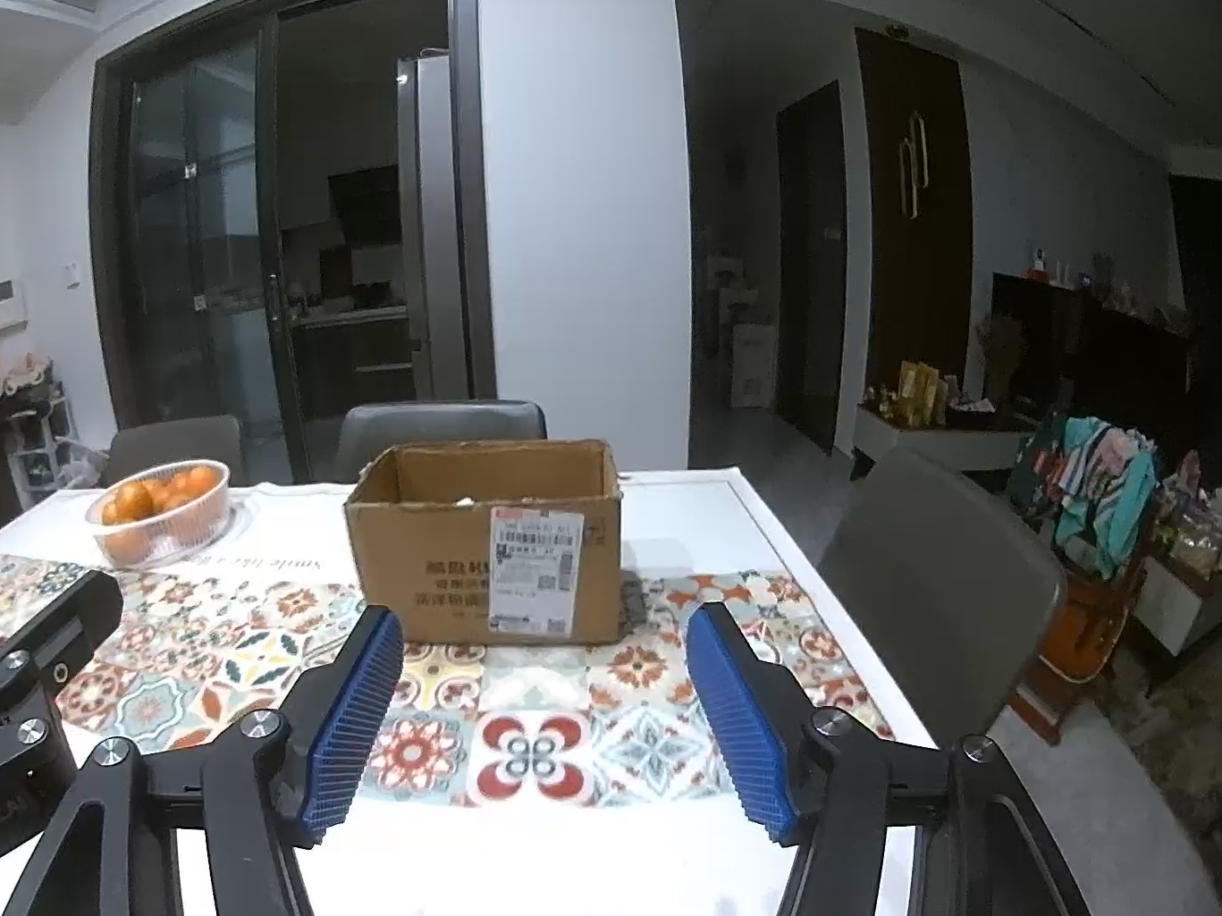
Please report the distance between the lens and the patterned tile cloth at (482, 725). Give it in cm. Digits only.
40.2
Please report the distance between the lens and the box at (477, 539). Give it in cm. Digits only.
44.7
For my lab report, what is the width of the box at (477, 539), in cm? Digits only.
22.8
